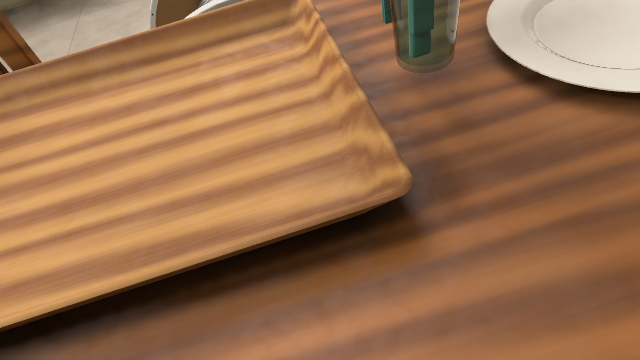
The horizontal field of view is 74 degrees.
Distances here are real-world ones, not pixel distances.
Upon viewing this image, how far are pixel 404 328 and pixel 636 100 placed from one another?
327 millimetres

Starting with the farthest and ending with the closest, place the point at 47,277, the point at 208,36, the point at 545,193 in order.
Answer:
1. the point at 208,36
2. the point at 47,277
3. the point at 545,193

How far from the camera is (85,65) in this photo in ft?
1.973

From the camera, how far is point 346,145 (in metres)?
0.429

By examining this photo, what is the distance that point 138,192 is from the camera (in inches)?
17.62

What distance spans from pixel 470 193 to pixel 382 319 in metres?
0.141

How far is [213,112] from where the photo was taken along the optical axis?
0.516 metres

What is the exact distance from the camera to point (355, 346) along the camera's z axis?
1.014 ft

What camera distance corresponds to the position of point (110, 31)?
2619 millimetres

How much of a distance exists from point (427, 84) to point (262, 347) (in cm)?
33.5

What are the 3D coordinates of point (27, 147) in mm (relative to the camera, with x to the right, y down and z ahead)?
(-374, -42, 541)

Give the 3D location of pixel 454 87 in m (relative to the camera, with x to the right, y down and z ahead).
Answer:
(0.151, -0.104, 0.476)

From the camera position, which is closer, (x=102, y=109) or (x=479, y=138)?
(x=479, y=138)

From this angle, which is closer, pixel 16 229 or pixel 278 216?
pixel 278 216

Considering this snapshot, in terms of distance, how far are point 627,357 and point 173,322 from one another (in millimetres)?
328

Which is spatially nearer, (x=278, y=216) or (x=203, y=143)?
(x=278, y=216)

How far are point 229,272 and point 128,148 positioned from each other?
229mm

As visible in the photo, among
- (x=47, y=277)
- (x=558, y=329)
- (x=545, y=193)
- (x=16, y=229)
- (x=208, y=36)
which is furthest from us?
(x=208, y=36)

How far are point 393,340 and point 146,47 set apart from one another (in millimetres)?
522

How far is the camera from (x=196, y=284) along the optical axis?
36.9 centimetres

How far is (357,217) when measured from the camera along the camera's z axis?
384 millimetres

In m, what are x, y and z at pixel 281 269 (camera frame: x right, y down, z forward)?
(-0.033, 0.077, 0.363)

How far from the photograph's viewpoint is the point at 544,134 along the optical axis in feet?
1.336
